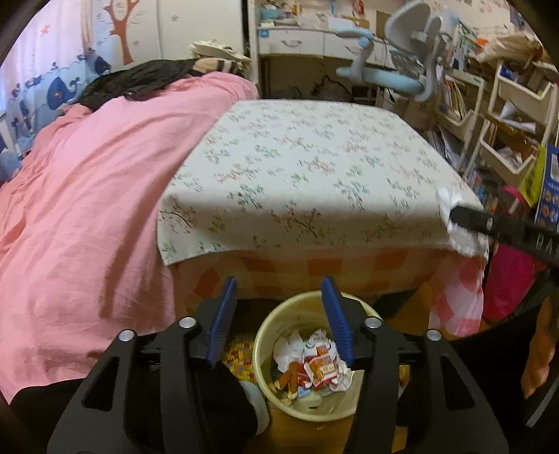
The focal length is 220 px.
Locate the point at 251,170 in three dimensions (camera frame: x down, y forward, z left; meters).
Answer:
(-0.077, 0.285, 0.036)

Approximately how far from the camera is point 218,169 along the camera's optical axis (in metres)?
0.289

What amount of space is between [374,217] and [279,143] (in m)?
0.207

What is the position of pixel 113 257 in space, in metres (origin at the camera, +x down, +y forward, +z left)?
(0.032, 0.172, 0.168)

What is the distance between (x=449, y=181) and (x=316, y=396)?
1.713ft

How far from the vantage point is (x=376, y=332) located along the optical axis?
0.069 metres

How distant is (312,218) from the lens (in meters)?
0.252

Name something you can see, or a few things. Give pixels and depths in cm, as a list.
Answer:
- tissue [447,199]: 13.6 cm
- pale yellow waste bin [279,321]: 34.6 cm

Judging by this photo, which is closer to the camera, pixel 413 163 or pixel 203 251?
pixel 203 251

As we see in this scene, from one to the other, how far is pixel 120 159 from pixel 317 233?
12.15 inches

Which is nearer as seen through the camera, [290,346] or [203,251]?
[203,251]

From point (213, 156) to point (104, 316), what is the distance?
27.3 centimetres

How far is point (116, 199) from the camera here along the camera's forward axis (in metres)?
0.208

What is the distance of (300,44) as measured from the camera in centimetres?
98.2

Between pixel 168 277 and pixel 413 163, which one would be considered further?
pixel 413 163

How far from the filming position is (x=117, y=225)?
19.0cm

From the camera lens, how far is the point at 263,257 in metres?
0.343

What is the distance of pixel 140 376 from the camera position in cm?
5.1
